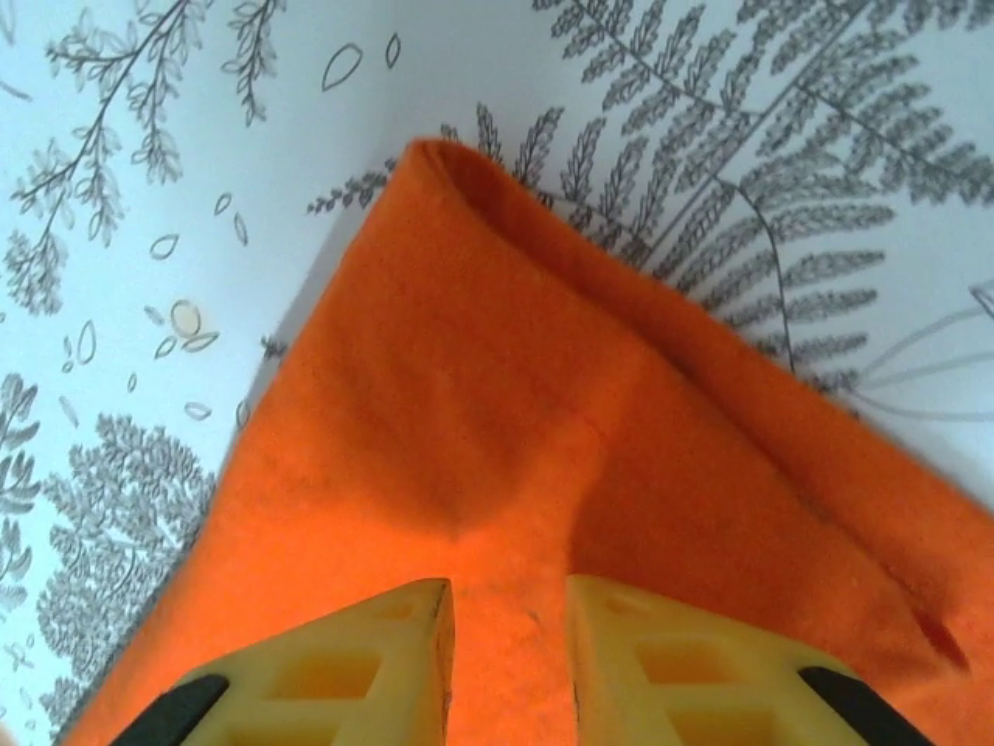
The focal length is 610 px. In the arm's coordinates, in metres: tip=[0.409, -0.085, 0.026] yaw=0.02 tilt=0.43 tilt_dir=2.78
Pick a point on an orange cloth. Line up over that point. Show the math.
Orange cloth: at (499, 412)
Going straight down, the gripper lands at: (523, 581)
Error right in the image ≈ -0.003 m
Error up in the image ≈ 0.029 m
Image right, in the arm's axes = (cos(yaw), sin(yaw)) = (cos(0.02), sin(0.02)) = (1.000, 0.020)
Image up, in the arm's axes = (-sin(yaw), cos(yaw)) = (-0.020, 1.000)
Move = error right · image right + error up · image up = -0.003 · (1.000, 0.020) + 0.029 · (-0.020, 1.000) = (-0.004, 0.029) m
Goal = tip + move = (0.409, -0.085) + (-0.004, 0.029) = (0.405, -0.056) m
Distance to move = √((-0.004)² + 0.029²) = 0.029 m
Already lined up (within 0.02 m)? 0.029 ≥ 0.02, so no
